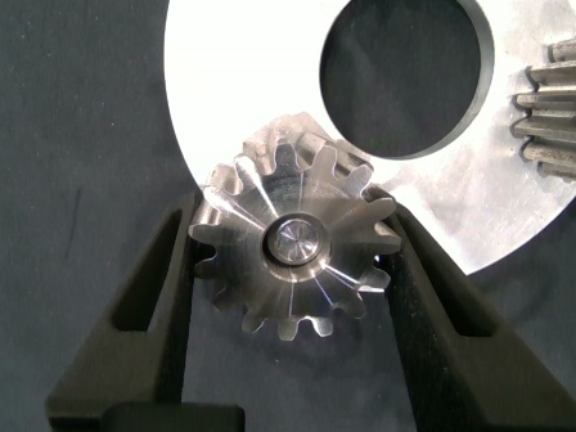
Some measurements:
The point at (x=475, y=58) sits 132 millimetres from the camera.
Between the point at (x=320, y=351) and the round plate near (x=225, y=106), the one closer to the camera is the round plate near (x=225, y=106).
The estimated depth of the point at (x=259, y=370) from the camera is 151 millimetres.
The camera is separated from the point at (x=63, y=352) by 139 millimetres.
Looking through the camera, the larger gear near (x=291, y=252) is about 102 millimetres away.
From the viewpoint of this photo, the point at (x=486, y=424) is 66 millimetres away.
